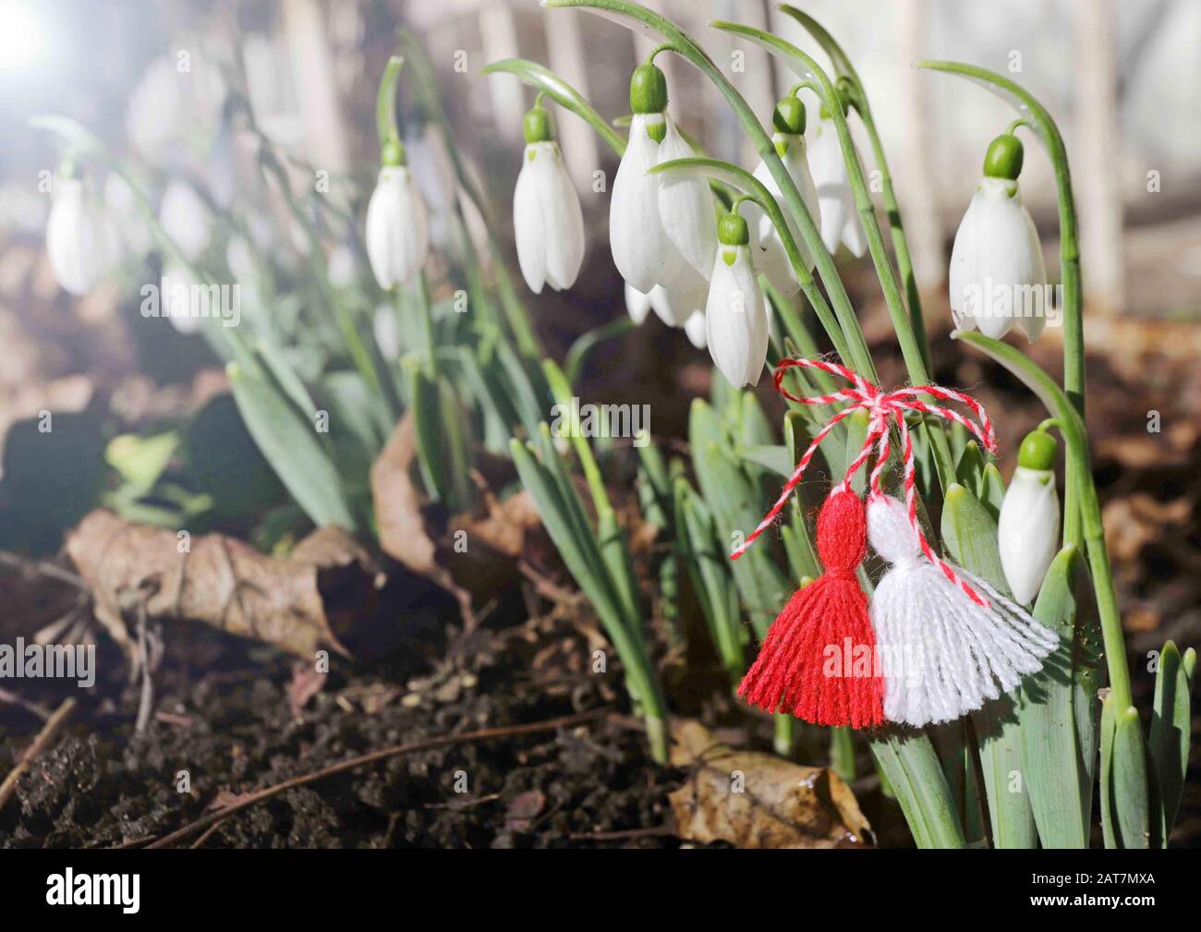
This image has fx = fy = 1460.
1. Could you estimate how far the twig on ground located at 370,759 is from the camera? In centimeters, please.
25.5 cm.
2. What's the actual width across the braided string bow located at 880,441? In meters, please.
0.032 m.
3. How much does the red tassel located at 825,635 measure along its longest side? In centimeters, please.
3.4 cm.
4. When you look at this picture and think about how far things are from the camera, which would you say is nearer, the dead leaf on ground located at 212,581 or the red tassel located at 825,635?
The red tassel.
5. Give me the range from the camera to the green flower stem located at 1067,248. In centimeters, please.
20.2 cm.
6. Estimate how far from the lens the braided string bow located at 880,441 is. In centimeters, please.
21.0 cm.
